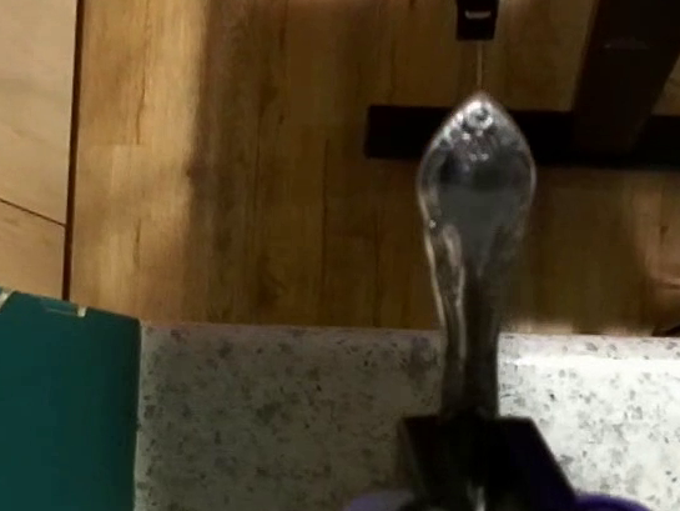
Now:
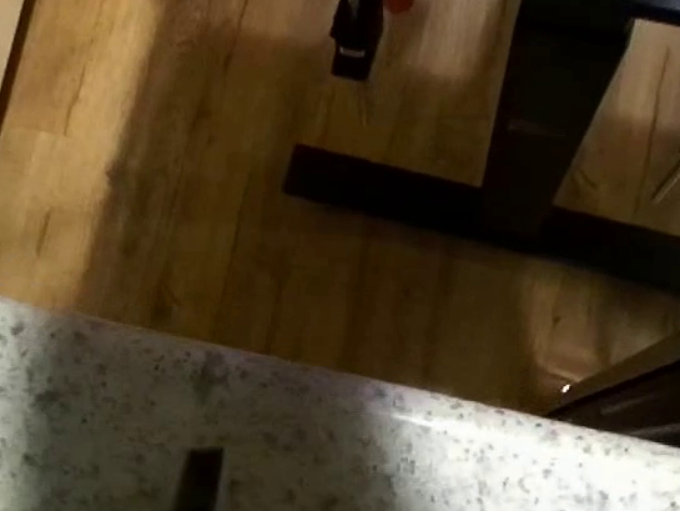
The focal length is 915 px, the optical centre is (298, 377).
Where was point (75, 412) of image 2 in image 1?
[297, 420]
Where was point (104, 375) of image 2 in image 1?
[317, 379]
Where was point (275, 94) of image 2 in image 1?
[335, 60]
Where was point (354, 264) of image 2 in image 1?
hidden
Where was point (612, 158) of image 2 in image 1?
out of view
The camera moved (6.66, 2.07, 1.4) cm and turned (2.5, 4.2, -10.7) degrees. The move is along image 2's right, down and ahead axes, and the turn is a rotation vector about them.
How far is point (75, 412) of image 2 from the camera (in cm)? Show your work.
In image 1: (297, 420)
Lens distortion: small
With the camera's turn undone = (297, 420) rotated by (-2.5, -4.2, 10.7) degrees = (218, 453)
Parallax in x = 218 - 75 = 143 px
Pixels from centre = 218 - 298 = -80 px
Depth = (focal length * move right - pixels from centre * move ahead) / parallax = (915 * 6.66 - (-80) * 1.4) / 143 = (6093.9 - (-112)) / 143 = 6205.9 / 143 = 43.4 cm
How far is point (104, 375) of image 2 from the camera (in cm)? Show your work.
In image 1: (317, 379)
Lens distortion: small
With the camera's turn undone = (317, 379) rotated by (-2.5, -4.2, 10.7) degrees = (246, 416)
Parallax in x = 246 - 104 = 142 px
Pixels from centre = 246 - 298 = -52 px
Depth = (focal length * move right - pixels from centre * move ahead) / parallax = (915 * 6.66 - (-52) * 1.4) / 142 = (6093.9 - (-72.8)) / 142 = 6166.7 / 142 = 43.4 cm
